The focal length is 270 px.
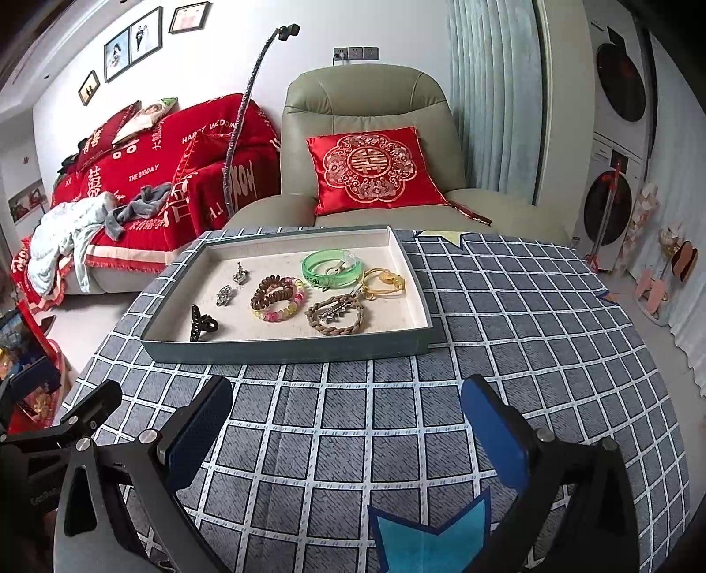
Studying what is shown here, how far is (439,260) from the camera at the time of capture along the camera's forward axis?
36.8 cm

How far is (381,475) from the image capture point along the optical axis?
15.9 cm

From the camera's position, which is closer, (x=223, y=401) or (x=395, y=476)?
(x=223, y=401)

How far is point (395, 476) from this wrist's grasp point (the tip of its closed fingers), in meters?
0.096

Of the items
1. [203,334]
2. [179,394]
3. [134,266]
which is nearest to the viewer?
[179,394]

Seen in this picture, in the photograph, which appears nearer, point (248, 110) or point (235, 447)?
point (235, 447)

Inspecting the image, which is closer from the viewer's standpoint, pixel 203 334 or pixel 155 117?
pixel 203 334

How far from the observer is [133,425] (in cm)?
18.1

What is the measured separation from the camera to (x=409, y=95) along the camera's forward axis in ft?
2.923

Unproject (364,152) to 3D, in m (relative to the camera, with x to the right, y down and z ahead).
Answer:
(0.064, -0.499, 0.816)

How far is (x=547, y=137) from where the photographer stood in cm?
63.8

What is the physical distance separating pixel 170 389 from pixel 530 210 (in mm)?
969

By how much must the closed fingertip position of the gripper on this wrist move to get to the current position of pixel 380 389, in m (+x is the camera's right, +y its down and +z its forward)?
(0.028, 0.037, 0.087)

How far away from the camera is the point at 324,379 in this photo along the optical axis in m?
0.227

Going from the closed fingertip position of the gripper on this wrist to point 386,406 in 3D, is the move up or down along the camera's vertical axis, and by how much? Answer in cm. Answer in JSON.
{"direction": "down", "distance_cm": 4.7}

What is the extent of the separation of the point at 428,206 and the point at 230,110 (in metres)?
1.223

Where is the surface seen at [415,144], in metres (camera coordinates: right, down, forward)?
(0.259, -0.580, 0.864)

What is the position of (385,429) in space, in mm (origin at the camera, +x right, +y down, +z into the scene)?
(30, 97, 187)

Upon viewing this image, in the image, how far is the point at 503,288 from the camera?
0.310m

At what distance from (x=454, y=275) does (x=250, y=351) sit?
0.264 metres

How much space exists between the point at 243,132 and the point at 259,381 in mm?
1420

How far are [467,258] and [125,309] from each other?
1706mm

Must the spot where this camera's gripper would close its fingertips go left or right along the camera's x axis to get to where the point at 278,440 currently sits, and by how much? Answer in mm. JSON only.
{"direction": "left", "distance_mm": 52}

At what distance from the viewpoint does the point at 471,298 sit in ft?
0.981

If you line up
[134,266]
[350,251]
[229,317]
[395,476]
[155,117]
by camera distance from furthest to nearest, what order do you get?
[155,117] > [134,266] > [350,251] > [229,317] > [395,476]

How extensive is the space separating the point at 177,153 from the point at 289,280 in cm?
151.7

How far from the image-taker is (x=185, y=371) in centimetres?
23.6
